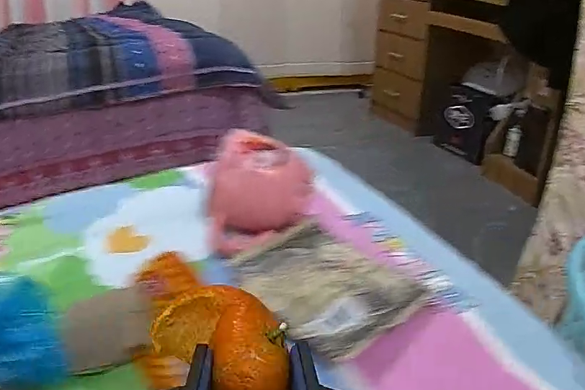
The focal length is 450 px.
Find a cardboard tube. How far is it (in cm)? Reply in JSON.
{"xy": [109, 330], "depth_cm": 23.8}
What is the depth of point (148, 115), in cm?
100.1
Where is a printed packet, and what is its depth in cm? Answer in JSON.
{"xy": [337, 294], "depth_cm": 28.1}
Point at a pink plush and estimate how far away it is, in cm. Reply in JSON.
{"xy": [257, 187], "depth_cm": 32.9}
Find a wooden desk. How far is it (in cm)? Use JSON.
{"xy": [436, 42], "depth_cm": 174.7}
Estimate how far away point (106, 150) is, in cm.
100.8
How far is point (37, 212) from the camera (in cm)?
37.7
